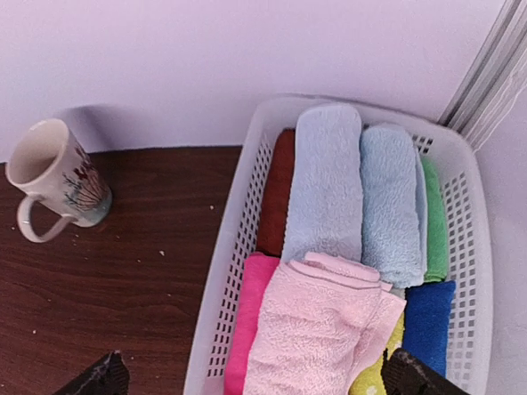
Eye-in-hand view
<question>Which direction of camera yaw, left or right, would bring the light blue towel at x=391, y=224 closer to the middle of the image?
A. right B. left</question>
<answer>A</answer>
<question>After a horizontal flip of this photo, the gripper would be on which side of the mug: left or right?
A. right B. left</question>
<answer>B</answer>
